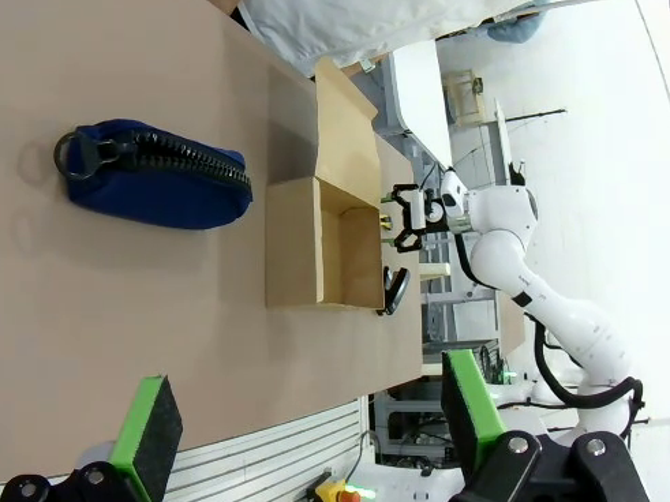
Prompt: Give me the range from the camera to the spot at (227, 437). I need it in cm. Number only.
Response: 59.9

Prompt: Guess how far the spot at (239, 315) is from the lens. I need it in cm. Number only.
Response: 64.6

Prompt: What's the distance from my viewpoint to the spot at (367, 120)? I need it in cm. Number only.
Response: 87.8

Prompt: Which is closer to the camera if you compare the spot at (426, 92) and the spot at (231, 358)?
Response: spot at (231, 358)

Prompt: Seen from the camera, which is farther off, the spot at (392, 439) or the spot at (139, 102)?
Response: spot at (392, 439)

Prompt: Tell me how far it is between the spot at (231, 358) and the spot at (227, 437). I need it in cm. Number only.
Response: 10.5

